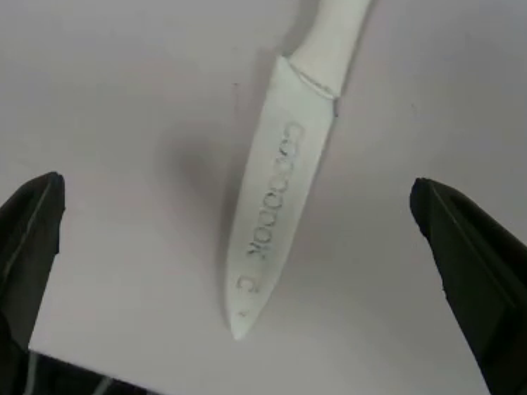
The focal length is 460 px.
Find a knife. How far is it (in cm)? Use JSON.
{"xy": [310, 74], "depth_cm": 20.1}
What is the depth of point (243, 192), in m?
0.21
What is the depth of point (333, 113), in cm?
20.8
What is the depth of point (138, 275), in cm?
21.9
